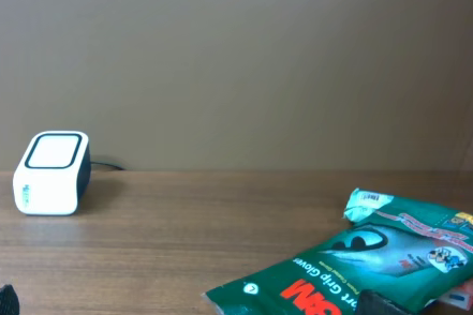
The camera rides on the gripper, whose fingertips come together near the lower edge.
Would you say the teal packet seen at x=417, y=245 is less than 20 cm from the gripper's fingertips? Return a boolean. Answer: false
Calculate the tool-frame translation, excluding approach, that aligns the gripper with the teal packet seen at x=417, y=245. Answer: right by 23.4 cm, down by 13.6 cm
